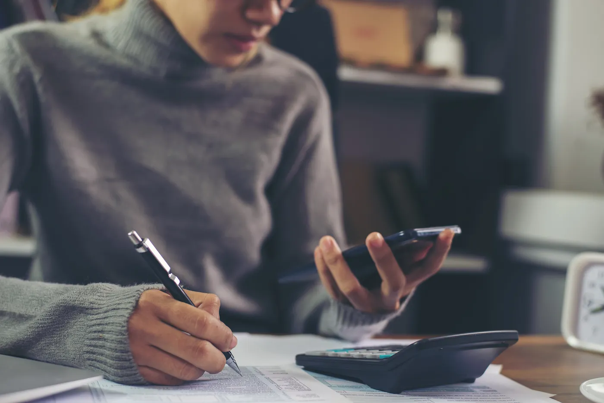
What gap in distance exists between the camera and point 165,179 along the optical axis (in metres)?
0.83

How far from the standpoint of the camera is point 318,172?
980mm

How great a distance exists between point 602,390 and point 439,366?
14cm

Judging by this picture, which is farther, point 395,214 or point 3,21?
point 395,214

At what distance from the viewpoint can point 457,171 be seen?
5.58 feet

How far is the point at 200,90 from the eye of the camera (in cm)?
88

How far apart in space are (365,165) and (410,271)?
107 centimetres

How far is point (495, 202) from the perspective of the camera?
5.17 ft

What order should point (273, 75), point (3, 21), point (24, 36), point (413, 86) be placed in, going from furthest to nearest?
1. point (413, 86)
2. point (3, 21)
3. point (273, 75)
4. point (24, 36)

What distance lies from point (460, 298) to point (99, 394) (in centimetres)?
135

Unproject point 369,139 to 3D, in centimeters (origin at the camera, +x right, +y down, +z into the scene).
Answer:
(21, -19, 177)

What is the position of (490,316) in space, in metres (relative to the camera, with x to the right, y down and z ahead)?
(0.52, 0.32, 1.58)

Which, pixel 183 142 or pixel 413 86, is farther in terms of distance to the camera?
pixel 413 86

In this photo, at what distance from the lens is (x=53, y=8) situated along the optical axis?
40.9 inches

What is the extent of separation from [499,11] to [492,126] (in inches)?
13.5

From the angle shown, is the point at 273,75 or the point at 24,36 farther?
the point at 273,75

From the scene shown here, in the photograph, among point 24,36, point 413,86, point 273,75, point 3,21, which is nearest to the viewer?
point 24,36

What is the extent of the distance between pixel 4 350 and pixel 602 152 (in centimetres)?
148

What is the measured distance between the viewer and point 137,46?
2.70 feet

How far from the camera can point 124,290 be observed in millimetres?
472

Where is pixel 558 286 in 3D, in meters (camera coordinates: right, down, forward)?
(0.61, 0.20, 1.38)

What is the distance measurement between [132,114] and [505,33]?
48.2 inches

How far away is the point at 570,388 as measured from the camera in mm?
540
